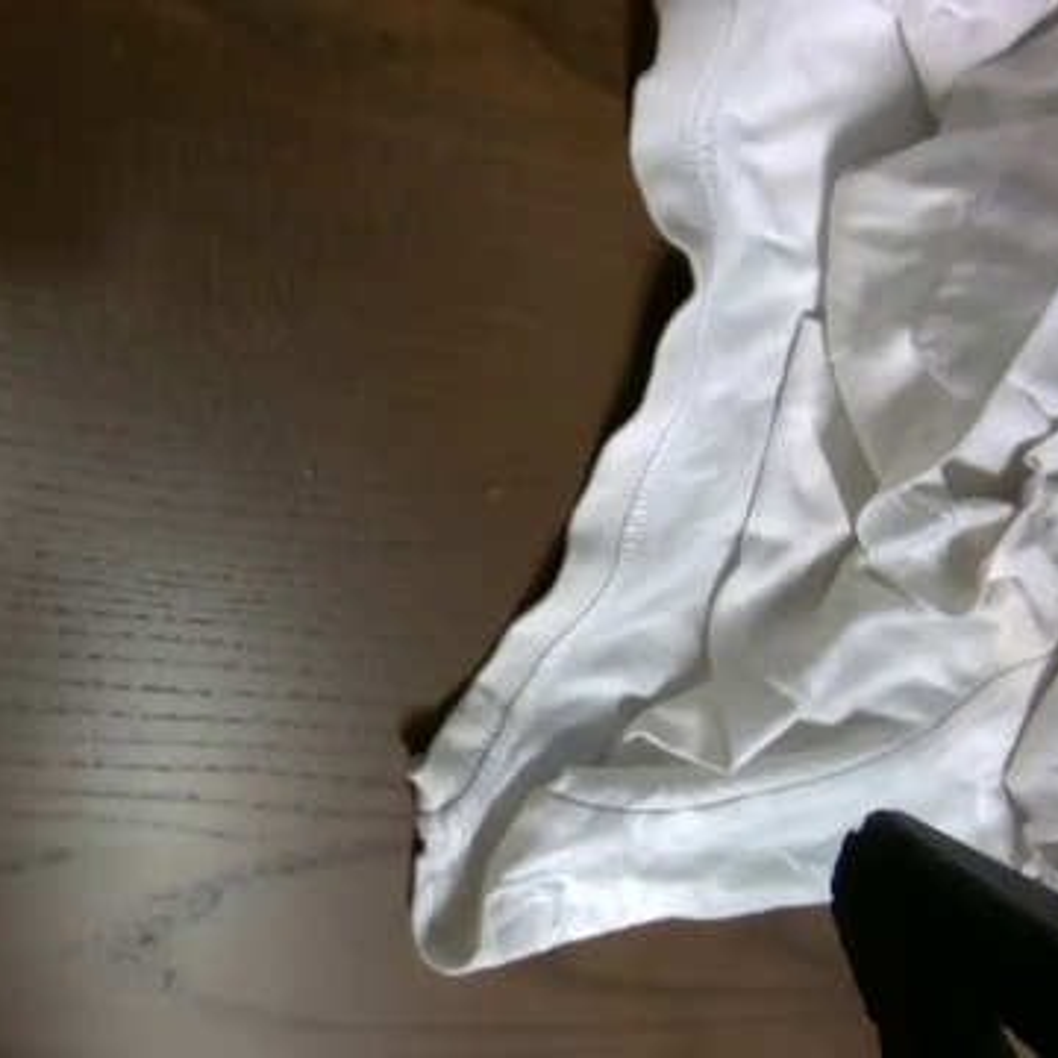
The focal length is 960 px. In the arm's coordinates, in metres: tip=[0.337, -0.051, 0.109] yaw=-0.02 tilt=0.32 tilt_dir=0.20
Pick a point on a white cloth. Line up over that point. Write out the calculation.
White cloth: at (971, 186)
Spot straight below the gripper: (213, 481)
Gap right in the image ~ 0.148 m
Gap up in the image ~ 0.061 m
Image right, in the arm's axes = (cos(yaw), sin(yaw)) = (cos(-0.02), sin(-0.02)) = (1.000, -0.020)
Image up, in the arm's axes = (-sin(yaw), cos(yaw)) = (0.020, 1.000)
Move = gap right * image right + gap up * image up = 0.148 * (1.000, -0.020) + 0.061 * (0.020, 1.000) = (0.149, 0.058) m
New position = tip + move = (0.337, -0.051) + (0.149, 0.058) = (0.486, 0.007) m
Length of the move = sqrt(0.149**2 + 0.058**2) = 0.160 m
Lined up before the move (within 0.02 m)? 0.160 >= 0.02, so no
